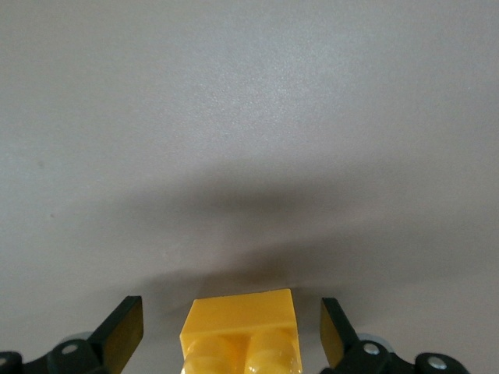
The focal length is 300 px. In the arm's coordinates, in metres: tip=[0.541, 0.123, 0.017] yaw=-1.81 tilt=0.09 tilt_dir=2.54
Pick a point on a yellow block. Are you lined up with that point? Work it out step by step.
Yellow block: at (239, 334)
Going straight down, the gripper lands at: (236, 282)
Error right in the image ≈ 0.004 m
Error up in the image ≈ -0.012 m
Image right, in the arm's axes = (cos(yaw), sin(yaw)) = (cos(-1.81), sin(-1.81)) = (-0.237, -0.972)
Image up, in the arm's axes = (-sin(yaw), cos(yaw)) = (0.972, -0.237)
Move = error right × image right + error up × image up = 0.004 × (-0.237, -0.972) + (-0.012) × (0.972, -0.237) = (-0.013, -0.001) m
Goal = tip + move = (0.541, 0.123) + (-0.013, -0.001) = (0.528, 0.122) m
Distance to move = √((-0.013)² + (-0.001)²) = 0.013 m
Lined up (within 0.02 m)? 0.013 < 0.02, so yes
